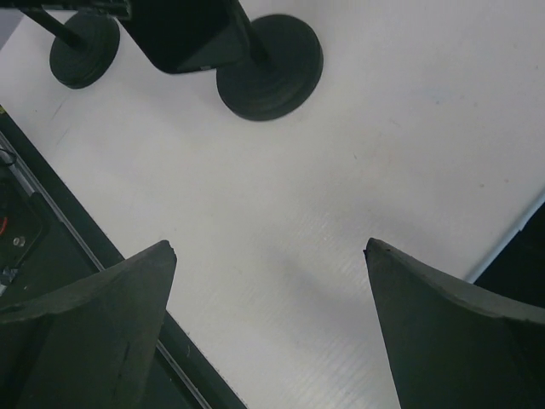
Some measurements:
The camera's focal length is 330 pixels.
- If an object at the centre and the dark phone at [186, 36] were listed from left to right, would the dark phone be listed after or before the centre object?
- before
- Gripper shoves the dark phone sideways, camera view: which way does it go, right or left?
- left
